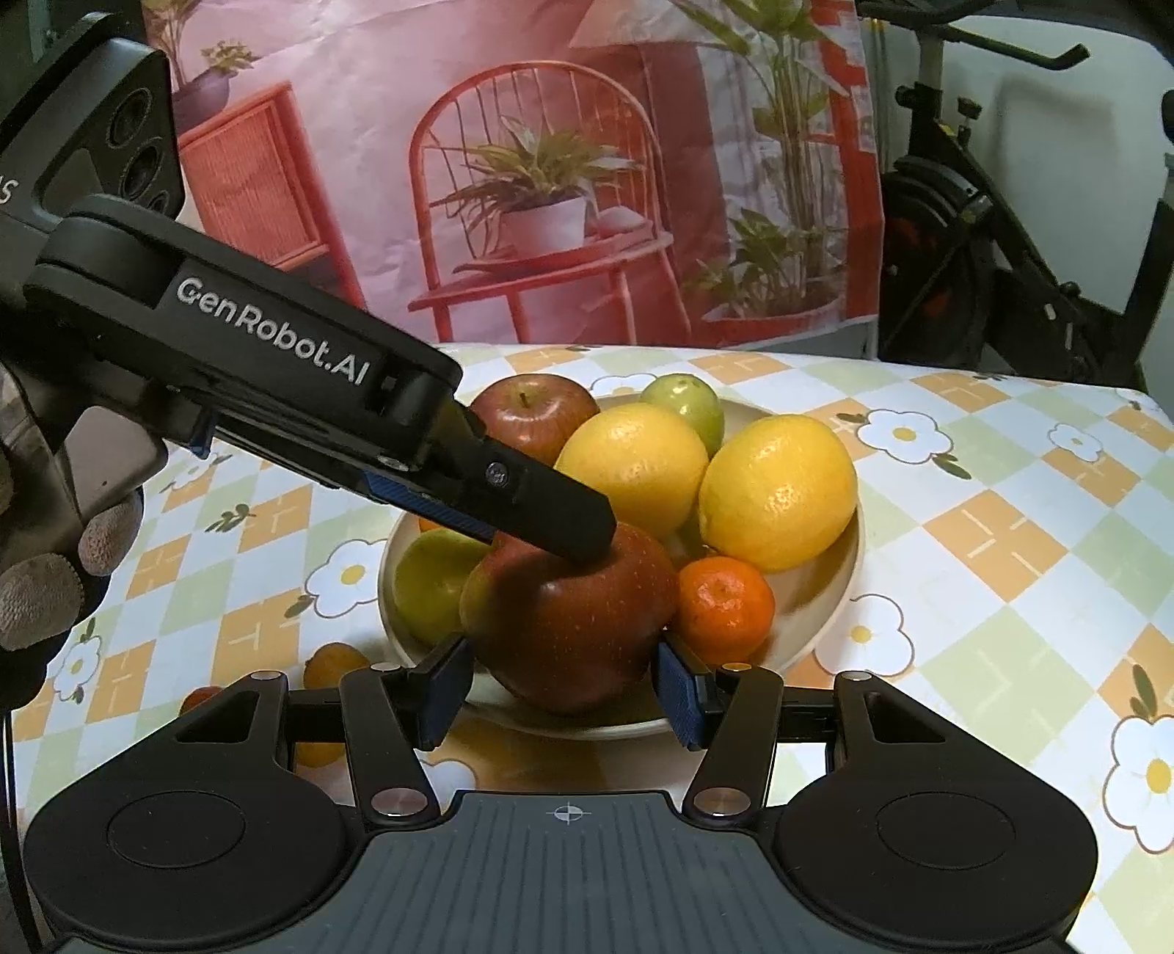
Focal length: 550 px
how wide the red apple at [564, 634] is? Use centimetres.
5.2 cm
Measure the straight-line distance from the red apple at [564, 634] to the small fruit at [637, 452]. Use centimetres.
9.5 cm
